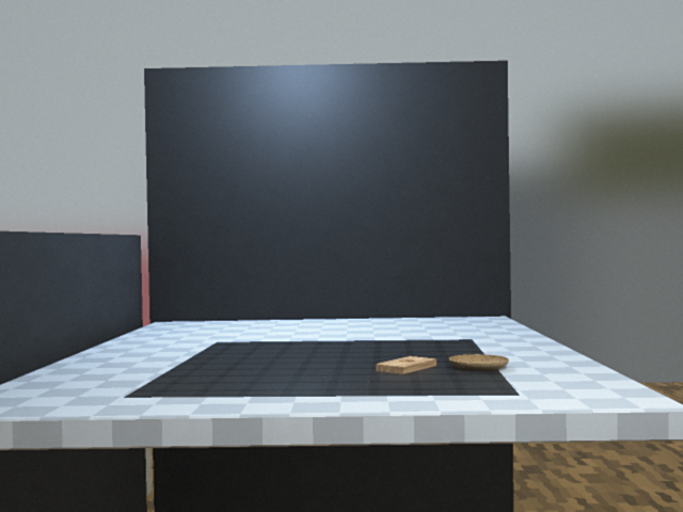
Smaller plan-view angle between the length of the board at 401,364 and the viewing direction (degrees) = 40 degrees
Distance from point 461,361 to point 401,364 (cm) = 9.1 centimetres
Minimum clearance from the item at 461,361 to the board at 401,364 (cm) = 1.8 centimetres
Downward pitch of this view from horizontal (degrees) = 1 degree
